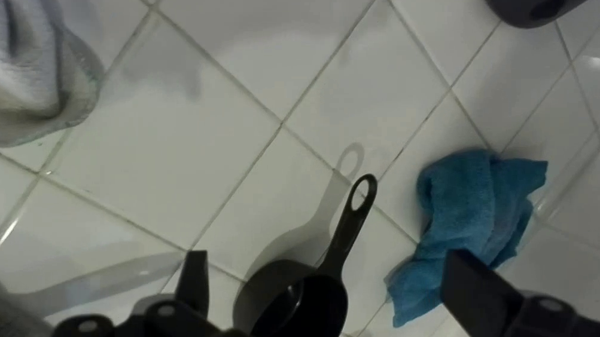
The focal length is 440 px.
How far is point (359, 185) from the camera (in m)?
0.362
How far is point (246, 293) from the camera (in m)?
0.355
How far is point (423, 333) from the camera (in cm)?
48.8
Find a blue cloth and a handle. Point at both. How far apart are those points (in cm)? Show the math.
Blue cloth: at (475, 186), depth ≈ 36.8 cm
Handle: at (353, 216), depth ≈ 36.2 cm
Offset across the image ≈ 10.7 cm
Depth offset = 36.8 − 36.2 = 0.6 cm
Distance = √(offset across the image² + depth offset²) = √(10.7² + 0.6²) = 10.7 cm
